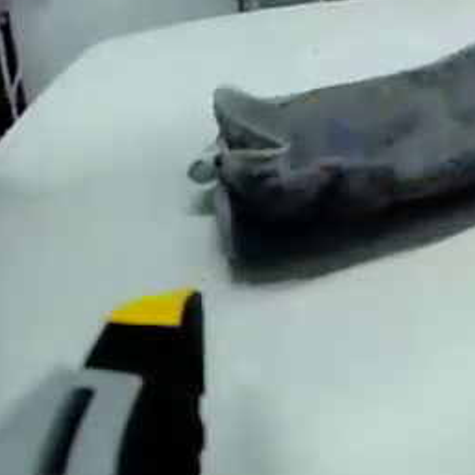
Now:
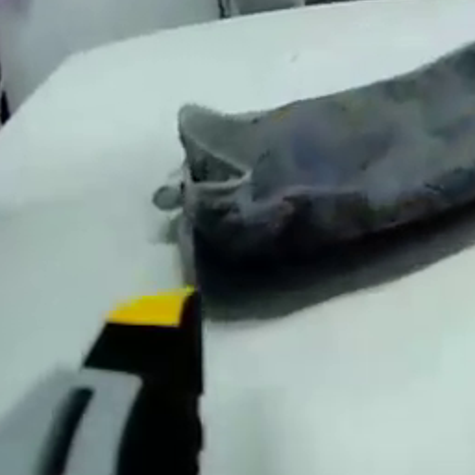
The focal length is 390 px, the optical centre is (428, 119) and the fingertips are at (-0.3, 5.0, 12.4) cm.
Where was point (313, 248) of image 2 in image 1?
[344, 214]
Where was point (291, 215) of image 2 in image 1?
[325, 182]
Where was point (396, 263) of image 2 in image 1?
[418, 233]
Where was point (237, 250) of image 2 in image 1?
[276, 213]
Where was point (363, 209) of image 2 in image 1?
[391, 181]
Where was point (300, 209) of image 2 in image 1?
[333, 178]
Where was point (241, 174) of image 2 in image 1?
[278, 146]
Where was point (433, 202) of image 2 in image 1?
[456, 177]
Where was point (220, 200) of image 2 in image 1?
[260, 167]
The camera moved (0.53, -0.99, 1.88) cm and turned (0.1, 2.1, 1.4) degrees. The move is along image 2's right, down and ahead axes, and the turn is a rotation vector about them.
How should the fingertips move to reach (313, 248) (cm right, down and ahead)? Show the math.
Same point in image 1: (344, 214)
Lens distortion: too large to triangulate
Estimated depth ≈ 17.2 cm
Right of the camera ≈ -5.4 cm
Down from the camera ≈ 6.1 cm
Offset = (right, down, depth) - fingertips = (-5.4, 6.1, 17.2) - (-0.3, 5.0, 12.4) = (-5.1, 1.1, 4.8) cm
Between the fingers? no
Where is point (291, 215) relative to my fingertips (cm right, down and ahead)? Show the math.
Same point in image 1: (325, 182)
Lens distortion: too large to triangulate
Estimated depth ≈ 16.0 cm
Right of the camera ≈ -6.0 cm
Down from the camera ≈ 4.2 cm
Offset = (right, down, depth) - fingertips = (-6.0, 4.2, 16.0) - (-0.3, 5.0, 12.4) = (-5.7, -0.8, 3.6) cm
Between the fingers? no
